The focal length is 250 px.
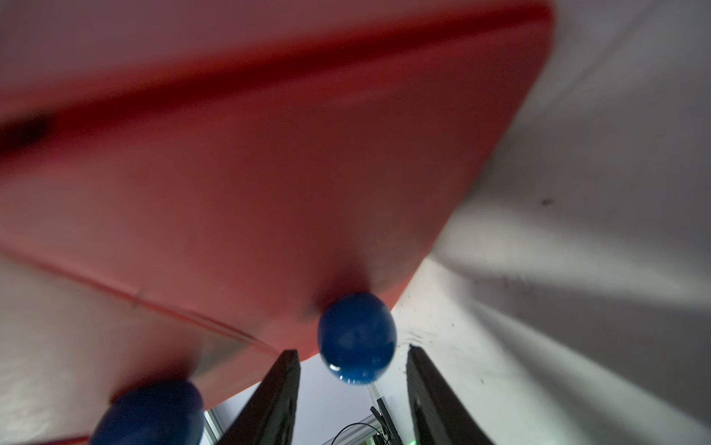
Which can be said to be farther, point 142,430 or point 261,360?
point 261,360

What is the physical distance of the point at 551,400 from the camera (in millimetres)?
71

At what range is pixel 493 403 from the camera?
100 mm

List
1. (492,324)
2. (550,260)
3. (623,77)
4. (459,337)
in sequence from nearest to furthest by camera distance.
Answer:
(623,77) < (550,260) < (492,324) < (459,337)

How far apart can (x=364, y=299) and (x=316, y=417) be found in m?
0.807

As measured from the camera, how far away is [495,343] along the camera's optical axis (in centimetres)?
8.6

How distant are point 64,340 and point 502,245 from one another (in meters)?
0.096

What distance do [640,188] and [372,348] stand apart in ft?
0.249

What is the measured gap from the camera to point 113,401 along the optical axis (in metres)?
0.077

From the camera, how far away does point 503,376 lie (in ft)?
0.289

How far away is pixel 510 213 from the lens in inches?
2.44

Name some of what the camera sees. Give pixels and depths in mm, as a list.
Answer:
- lowest blue knob [356, 337]: 87 mm

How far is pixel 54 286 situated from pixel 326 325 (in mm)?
70

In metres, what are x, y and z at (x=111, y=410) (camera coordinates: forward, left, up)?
(0.074, 0.073, -0.052)

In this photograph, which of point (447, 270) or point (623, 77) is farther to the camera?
point (447, 270)

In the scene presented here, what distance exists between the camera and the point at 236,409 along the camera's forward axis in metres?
0.656

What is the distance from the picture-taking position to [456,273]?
0.093 meters

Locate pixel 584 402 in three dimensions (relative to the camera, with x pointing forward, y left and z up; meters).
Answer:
(0.061, -0.053, -0.039)
